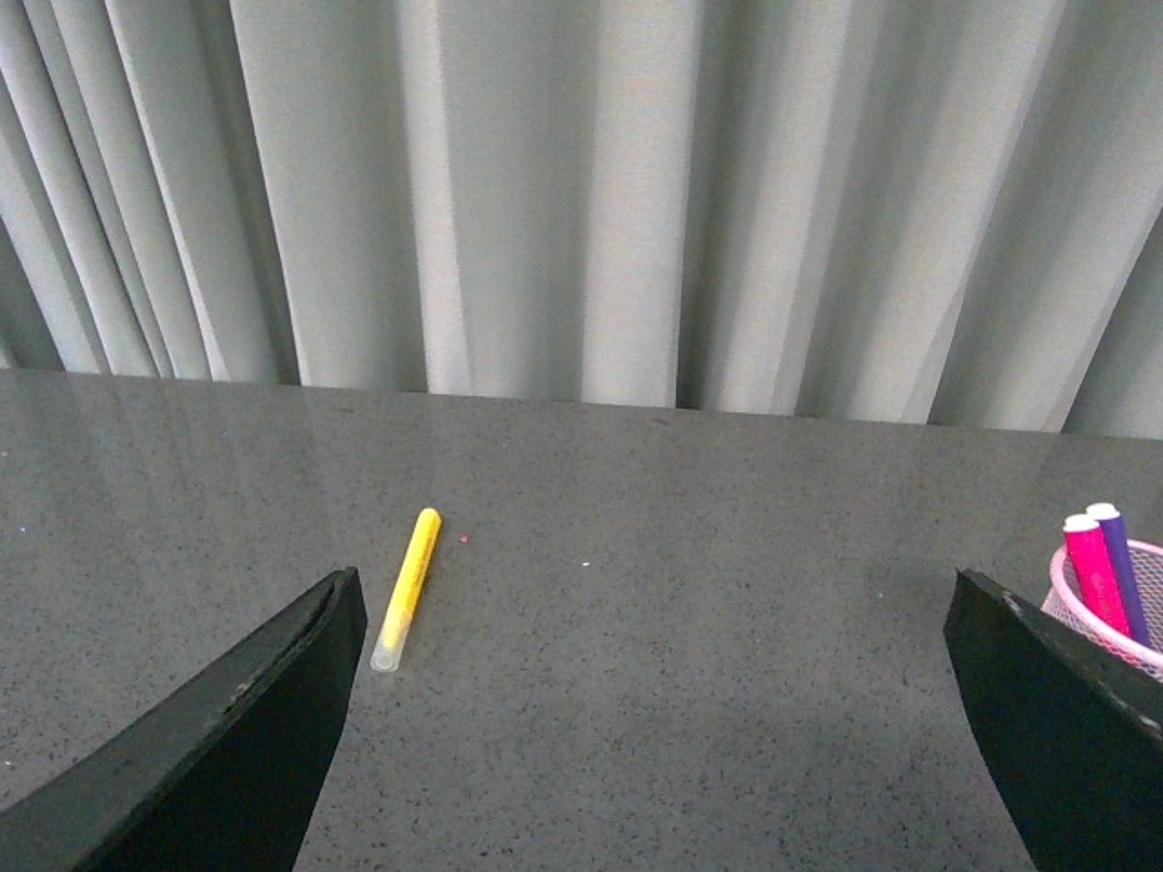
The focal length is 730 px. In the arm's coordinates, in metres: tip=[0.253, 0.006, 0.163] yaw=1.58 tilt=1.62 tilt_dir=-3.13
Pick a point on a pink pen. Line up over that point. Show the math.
Pink pen: at (1091, 569)
Spot straight below the gripper: below the image
Gap right in the image ~ 0.245 m
Gap up in the image ~ 0.203 m
Image right, in the arm's axes = (cos(yaw), sin(yaw)) = (cos(1.58), sin(1.58)) = (-0.009, 1.000)
Image up, in the arm's axes = (-sin(yaw), cos(yaw)) = (-1.000, -0.009)
Move = gap right * image right + gap up * image up = 0.245 * (-0.009, 1.000) + 0.203 * (-1.000, -0.009) = (-0.205, 0.243) m
New position = tip + move = (0.253, 0.006) + (-0.205, 0.243) = (0.048, 0.249) m
Length of the move = sqrt((-0.205)**2 + 0.243**2) = 0.318 m
Lined up before moving (within 0.02 m)? 0.318 >= 0.02, so no
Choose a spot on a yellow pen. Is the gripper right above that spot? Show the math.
Yellow pen: at (409, 585)
Spot straight below the gripper: below the image
Gap right in the image ~ -0.106 m
Gap up in the image ~ 0.269 m
Image right, in the arm's axes = (cos(yaw), sin(yaw)) = (cos(1.58), sin(1.58)) = (-0.009, 1.000)
Image up, in the arm's axes = (-sin(yaw), cos(yaw)) = (-1.000, -0.009)
Move = gap right * image right + gap up * image up = -0.106 * (-0.009, 1.000) + 0.269 * (-1.000, -0.009) = (-0.268, -0.108) m
New position = tip + move = (0.253, 0.006) + (-0.268, -0.108) = (-0.015, -0.102) m
Length of the move = sqrt((-0.268)**2 + (-0.108)**2) = 0.289 m
Lined up (within 0.02 m)? 0.289 >= 0.02, so no
